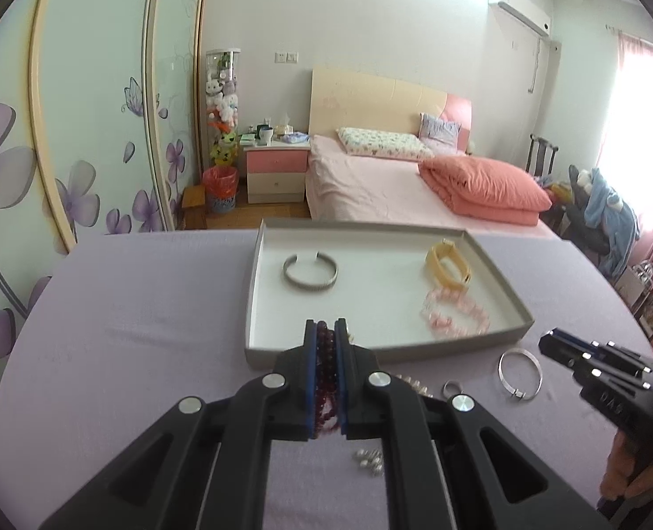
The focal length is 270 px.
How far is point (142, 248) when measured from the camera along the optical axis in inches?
13.41

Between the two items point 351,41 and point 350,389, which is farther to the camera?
point 351,41

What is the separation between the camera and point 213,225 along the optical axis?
65.94 inches

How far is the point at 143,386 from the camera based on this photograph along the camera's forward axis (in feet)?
0.630

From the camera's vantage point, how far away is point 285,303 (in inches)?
11.65

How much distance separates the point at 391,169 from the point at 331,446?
1.620 metres

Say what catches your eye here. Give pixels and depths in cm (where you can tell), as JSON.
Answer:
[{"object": "grey tray", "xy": [494, 339], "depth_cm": 25.2}, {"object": "dark red bead necklace", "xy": [326, 384]}, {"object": "small ring", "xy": [453, 387]}, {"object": "thin silver bangle", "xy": [520, 372]}]

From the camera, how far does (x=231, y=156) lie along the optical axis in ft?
5.969

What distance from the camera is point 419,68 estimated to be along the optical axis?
1.745 metres

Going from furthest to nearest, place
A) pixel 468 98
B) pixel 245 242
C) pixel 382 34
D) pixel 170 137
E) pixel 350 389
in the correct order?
pixel 468 98 → pixel 382 34 → pixel 170 137 → pixel 245 242 → pixel 350 389

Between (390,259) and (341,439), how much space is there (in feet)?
0.820

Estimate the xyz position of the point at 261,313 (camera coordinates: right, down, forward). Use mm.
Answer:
(-69, 51, 280)

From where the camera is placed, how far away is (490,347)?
0.265 m

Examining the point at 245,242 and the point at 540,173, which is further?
the point at 540,173

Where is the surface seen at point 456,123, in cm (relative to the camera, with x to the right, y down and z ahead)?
(115.8, -126.0, 197.7)

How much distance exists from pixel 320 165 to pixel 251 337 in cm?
148.4

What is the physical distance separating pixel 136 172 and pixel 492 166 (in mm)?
1816

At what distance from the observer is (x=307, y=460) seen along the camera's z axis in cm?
17.0
